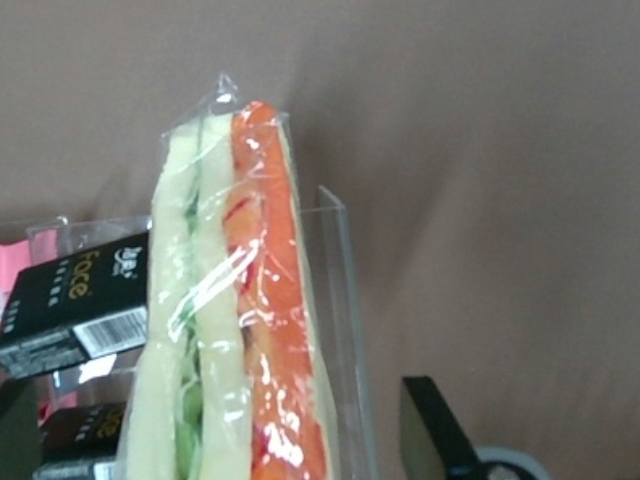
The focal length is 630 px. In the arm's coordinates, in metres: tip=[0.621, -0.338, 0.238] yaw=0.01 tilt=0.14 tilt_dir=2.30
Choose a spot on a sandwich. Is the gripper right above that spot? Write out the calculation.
Sandwich: pixel (225, 348)
Spot straight below the gripper: (232, 366)
Gap right in the picture ≈ -0.003 m
Gap up in the picture ≈ 0.003 m
Picture right, in the arm's axes = (cos(yaw), sin(yaw)) = (cos(0.01), sin(0.01)) = (1.000, 0.010)
Picture up, in the arm's axes = (-sin(yaw), cos(yaw)) = (-0.010, 1.000)
Move = gap right × picture right + gap up × picture up = -0.003 × (1.000, 0.010) + 0.003 × (-0.010, 1.000) = (-0.003, 0.003) m
Goal = tip + move = (0.621, -0.338) + (-0.003, 0.003) = (0.618, -0.335) m
Distance to move = √((-0.003)² + 0.003²) = 0.004 m
Lined up (within 0.02 m)? 0.004 < 0.02, so yes
